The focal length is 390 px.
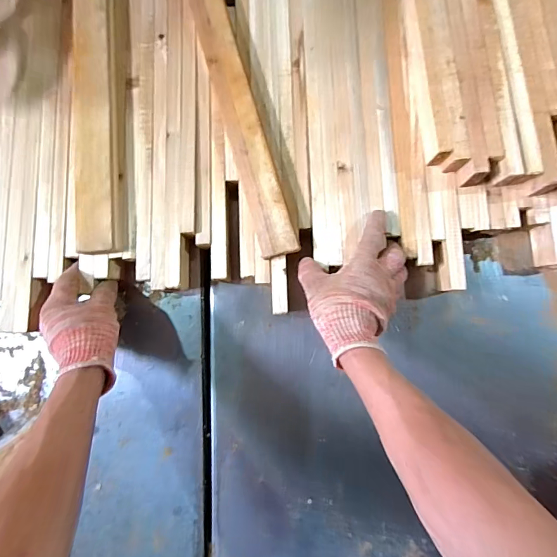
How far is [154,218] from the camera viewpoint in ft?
1.635

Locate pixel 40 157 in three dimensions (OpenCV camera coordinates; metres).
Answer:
(-0.323, -0.166, 0.519)

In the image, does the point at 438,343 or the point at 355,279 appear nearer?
the point at 355,279

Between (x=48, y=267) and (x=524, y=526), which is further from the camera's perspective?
(x=48, y=267)

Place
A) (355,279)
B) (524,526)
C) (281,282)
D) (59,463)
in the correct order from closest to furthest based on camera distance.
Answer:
(524,526) < (59,463) < (355,279) < (281,282)

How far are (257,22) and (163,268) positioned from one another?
1.200ft

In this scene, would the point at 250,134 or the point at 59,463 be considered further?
the point at 250,134

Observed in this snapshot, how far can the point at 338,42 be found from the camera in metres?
0.506

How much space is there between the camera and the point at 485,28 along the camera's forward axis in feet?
1.465

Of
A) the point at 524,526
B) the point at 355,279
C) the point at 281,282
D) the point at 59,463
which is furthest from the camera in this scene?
the point at 281,282

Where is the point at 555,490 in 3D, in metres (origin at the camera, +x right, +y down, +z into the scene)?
(0.339, 0.256, 0.490)

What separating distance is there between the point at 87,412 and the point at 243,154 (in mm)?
336

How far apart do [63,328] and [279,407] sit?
0.280m

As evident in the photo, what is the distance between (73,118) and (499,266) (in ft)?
1.998

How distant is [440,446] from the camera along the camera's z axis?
1.062 ft

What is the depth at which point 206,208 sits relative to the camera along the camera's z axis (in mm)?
499

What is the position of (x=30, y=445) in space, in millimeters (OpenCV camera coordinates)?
(-220, 146, 362)

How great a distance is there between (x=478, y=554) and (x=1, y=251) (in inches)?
23.36

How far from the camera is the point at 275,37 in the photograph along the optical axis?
20.12 inches

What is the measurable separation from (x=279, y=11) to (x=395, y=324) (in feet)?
1.522

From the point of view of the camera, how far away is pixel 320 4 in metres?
0.512

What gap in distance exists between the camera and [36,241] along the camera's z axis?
1.668 ft

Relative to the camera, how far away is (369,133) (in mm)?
498
